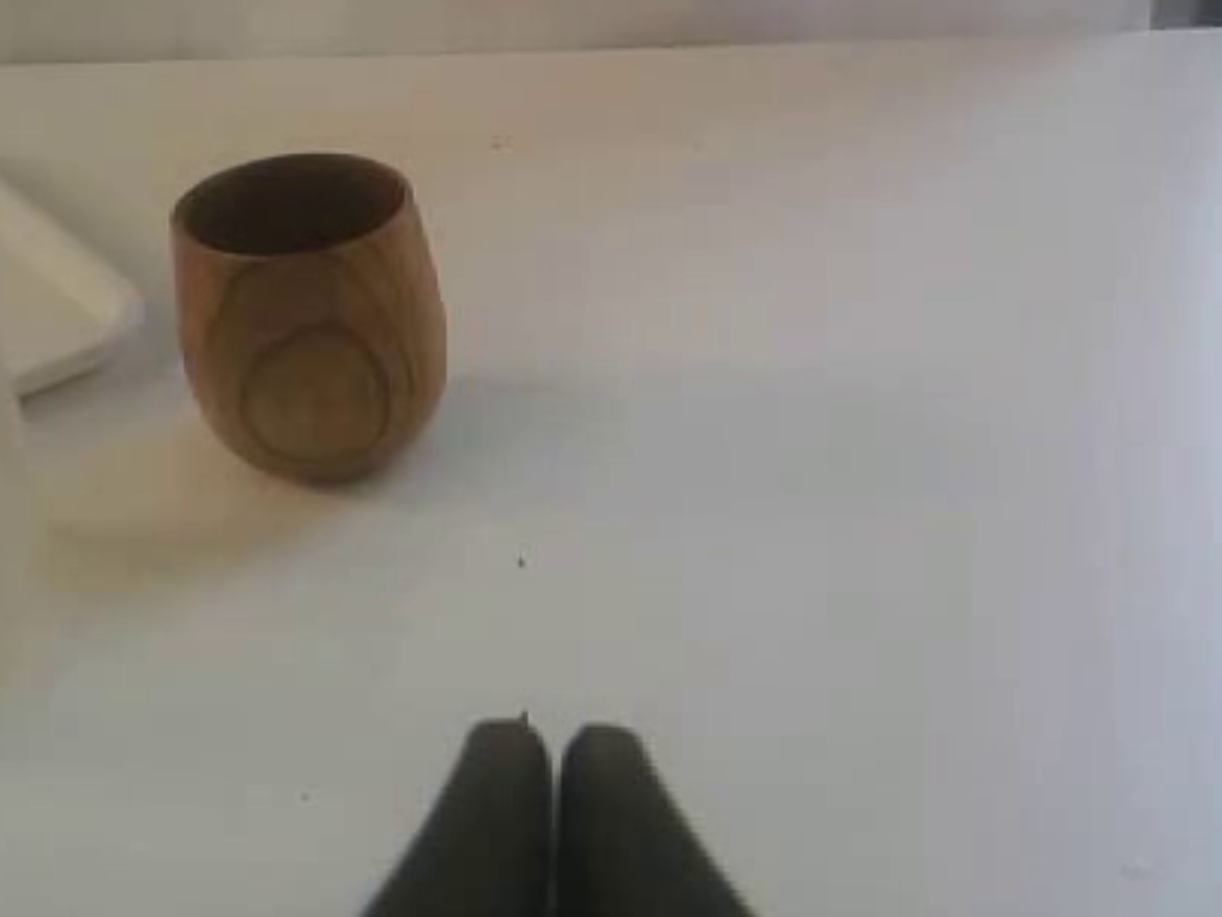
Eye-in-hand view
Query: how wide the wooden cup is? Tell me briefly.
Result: Probably around 3.1 inches.
